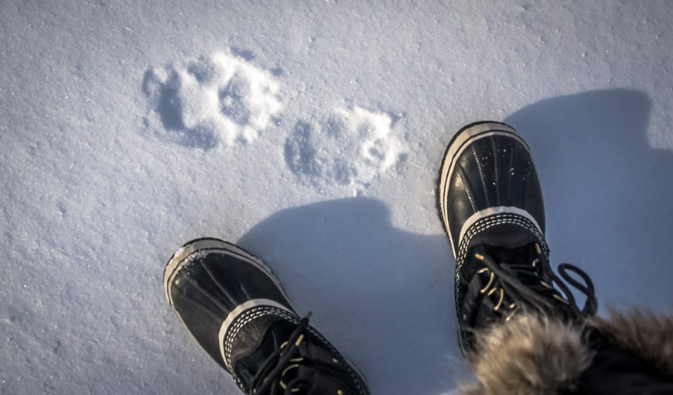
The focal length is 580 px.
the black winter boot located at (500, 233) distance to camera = 24.5 inches
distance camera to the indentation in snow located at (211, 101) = 26.0 inches
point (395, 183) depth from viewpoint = 25.7 inches
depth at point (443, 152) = 26.0 inches
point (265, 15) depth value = 26.2 inches
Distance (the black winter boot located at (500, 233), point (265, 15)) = 14.2 inches
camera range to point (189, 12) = 26.4 inches
